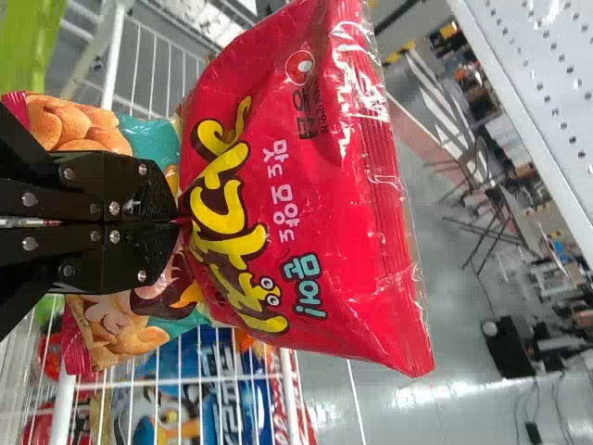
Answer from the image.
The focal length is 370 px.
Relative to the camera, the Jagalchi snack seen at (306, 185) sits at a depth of 5.7 inches.
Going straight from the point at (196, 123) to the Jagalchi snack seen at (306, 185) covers 3.2 inches.
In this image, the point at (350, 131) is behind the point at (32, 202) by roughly 1.5 inches.
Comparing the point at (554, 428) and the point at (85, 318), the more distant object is the point at (554, 428).
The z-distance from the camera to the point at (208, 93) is 7.3 inches.
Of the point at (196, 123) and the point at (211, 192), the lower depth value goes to the point at (211, 192).
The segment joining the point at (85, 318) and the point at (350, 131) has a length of 6.6 inches.
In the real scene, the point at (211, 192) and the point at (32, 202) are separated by 2.9 inches, point to point.
